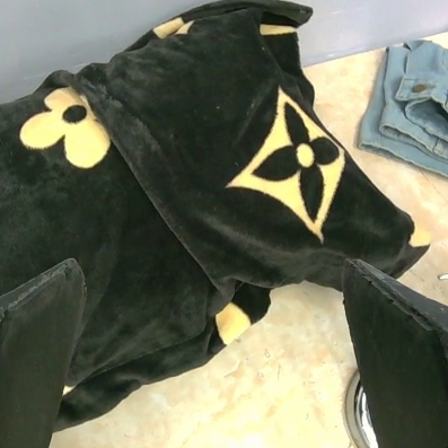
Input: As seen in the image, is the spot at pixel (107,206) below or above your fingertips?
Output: Above.
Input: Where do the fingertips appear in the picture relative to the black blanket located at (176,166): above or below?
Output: Below.
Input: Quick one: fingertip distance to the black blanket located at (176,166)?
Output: Around 24.1 centimeters.
